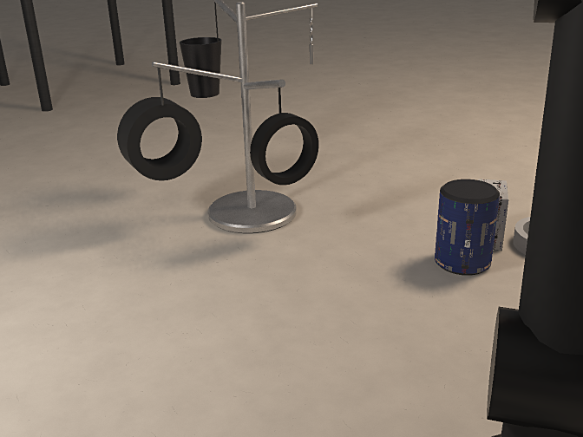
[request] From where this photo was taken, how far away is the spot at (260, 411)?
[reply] approx. 64.2 cm
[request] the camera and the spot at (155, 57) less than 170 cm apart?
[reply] no
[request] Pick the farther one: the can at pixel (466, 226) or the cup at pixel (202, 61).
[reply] the cup
